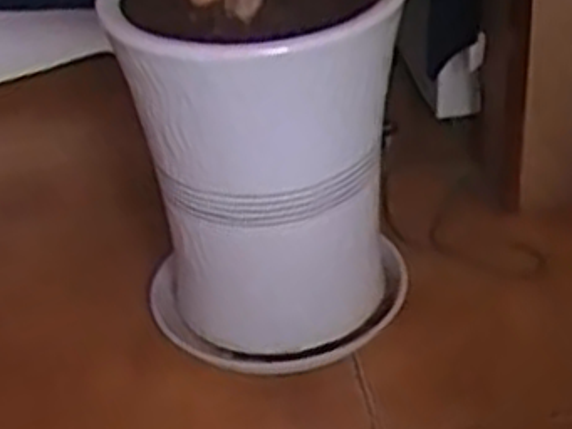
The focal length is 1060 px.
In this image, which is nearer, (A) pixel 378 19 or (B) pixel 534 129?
(A) pixel 378 19

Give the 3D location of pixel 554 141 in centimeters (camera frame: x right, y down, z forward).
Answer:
(43.1, -11.7, 168.6)

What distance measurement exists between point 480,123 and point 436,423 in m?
0.67

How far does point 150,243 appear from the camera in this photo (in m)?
1.63

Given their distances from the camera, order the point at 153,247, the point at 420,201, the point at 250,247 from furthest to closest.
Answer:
the point at 420,201 > the point at 153,247 > the point at 250,247

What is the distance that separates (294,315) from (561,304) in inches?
16.84

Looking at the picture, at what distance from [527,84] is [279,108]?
0.54m

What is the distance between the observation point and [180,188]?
1.42m

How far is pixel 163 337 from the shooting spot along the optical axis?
1.51 metres

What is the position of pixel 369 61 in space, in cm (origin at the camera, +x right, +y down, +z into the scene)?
(10.2, -18.7, 129.4)

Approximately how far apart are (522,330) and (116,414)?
0.59 meters

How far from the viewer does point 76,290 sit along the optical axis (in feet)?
5.24

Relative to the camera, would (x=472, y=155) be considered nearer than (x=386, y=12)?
No

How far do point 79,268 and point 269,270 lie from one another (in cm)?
34.3

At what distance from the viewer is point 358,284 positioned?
4.985 feet

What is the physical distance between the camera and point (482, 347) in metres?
1.48

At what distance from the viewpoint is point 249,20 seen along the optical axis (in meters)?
1.35

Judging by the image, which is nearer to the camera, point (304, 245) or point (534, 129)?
point (304, 245)

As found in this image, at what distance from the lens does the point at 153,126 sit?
52.40 inches

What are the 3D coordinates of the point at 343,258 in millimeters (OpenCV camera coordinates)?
(80, 63, 1482)

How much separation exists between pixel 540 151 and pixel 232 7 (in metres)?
0.61

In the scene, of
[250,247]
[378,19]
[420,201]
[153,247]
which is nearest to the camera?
[378,19]

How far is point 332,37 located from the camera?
1247mm
